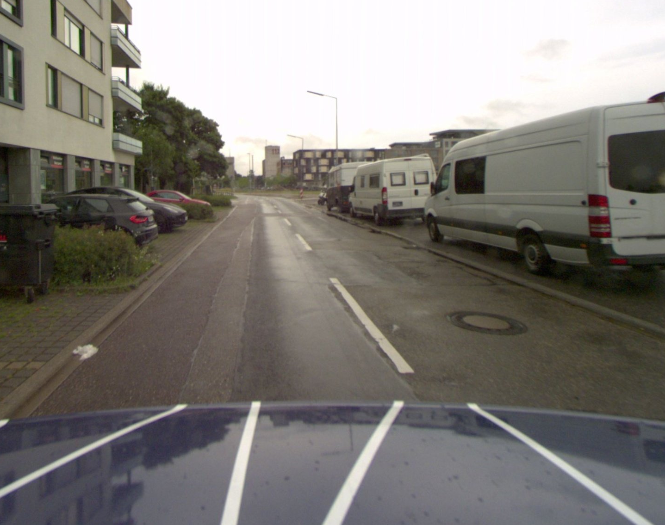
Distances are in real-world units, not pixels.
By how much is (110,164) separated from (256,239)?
18.9 metres

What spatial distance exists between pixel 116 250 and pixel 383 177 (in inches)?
415

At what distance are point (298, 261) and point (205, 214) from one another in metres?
10.7

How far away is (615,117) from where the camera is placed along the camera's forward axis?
20.1ft

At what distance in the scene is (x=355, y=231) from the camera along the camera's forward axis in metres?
15.6

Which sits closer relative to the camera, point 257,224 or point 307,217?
point 257,224

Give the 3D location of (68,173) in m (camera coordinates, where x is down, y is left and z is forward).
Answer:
(-4.43, 13.73, 19.35)

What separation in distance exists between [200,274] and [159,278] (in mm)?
776

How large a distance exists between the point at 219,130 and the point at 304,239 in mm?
54212

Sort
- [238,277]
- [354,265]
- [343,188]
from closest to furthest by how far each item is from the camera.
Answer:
[238,277], [354,265], [343,188]

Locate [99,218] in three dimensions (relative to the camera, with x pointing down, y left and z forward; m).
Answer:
(-0.91, 5.27, 8.67)

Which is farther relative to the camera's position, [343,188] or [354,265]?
[343,188]

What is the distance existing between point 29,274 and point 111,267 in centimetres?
132

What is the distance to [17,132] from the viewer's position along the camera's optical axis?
1457 cm

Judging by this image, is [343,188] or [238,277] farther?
[343,188]

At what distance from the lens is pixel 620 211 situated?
20.3 feet

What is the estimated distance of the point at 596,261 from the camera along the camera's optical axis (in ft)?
21.2

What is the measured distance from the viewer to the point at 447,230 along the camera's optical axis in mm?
11125

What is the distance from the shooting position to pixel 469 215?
9715 millimetres

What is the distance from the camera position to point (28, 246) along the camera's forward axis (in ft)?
16.7

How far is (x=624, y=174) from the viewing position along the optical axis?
6099 mm

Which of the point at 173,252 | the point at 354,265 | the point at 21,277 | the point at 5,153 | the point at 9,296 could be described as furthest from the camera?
the point at 5,153

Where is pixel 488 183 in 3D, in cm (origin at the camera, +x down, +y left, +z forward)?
(-159, -292, 881)
